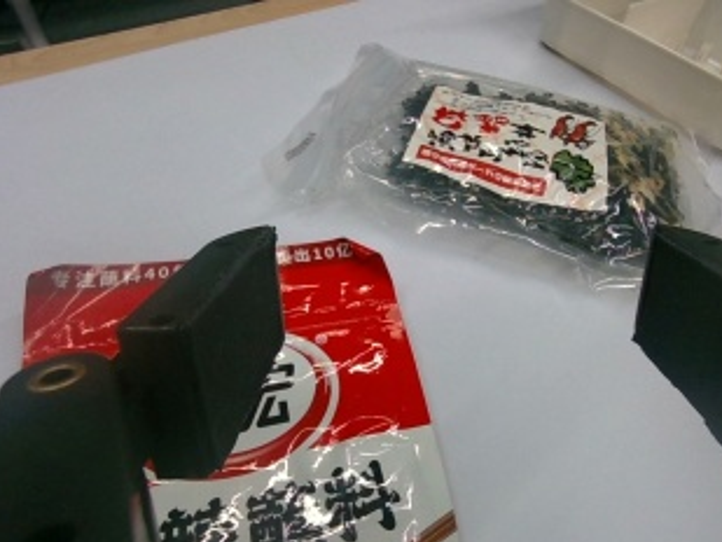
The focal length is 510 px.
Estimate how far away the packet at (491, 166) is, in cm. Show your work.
Physical size ≈ 27.5 cm
Endpoints: (305, 116), (718, 228)
Size in pixels = √((718 − 305)² + (228 − 116)²) = 428 px
Distance = focal length × physical size ÷ size in pixels = 510 × 27.5 ÷ 428 = 32.8 cm
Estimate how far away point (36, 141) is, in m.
0.297
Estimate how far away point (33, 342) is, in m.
0.205
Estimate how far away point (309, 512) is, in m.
0.184
